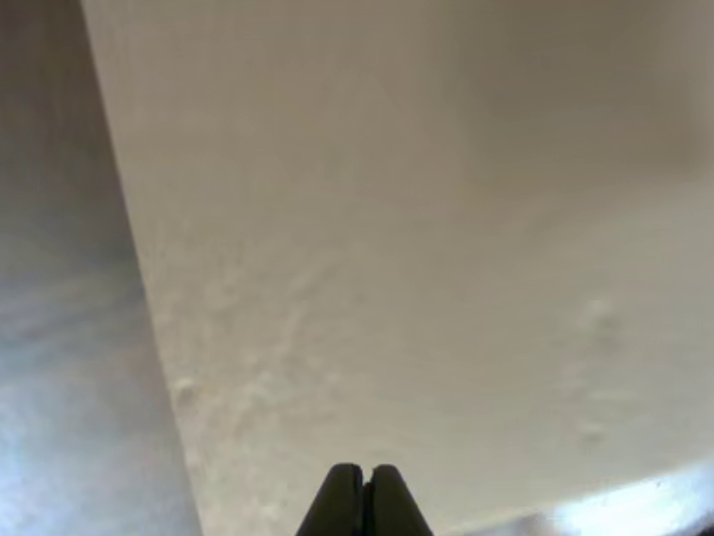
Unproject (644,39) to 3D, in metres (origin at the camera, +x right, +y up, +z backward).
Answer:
(0.120, 0.095, -0.245)

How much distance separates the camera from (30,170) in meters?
0.221

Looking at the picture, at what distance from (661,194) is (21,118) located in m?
0.270

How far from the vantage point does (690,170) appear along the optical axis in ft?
0.911

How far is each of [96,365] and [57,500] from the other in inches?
3.08

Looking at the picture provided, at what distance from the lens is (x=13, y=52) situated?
0.204 metres

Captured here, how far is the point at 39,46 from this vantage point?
20.5cm

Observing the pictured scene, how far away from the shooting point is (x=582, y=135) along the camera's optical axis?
0.253 m

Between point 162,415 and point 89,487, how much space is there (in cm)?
5.3

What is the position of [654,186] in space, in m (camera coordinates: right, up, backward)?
(0.140, 0.038, -0.275)

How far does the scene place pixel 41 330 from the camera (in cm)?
24.7

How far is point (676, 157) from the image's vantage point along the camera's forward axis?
0.893 feet

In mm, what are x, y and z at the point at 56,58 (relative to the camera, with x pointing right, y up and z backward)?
(-102, 71, -208)

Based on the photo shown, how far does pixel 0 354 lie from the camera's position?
248 mm

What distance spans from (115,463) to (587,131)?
26.3cm

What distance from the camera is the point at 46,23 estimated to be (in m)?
0.203

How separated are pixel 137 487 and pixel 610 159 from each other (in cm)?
27.1

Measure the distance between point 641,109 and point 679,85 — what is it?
0.070 ft
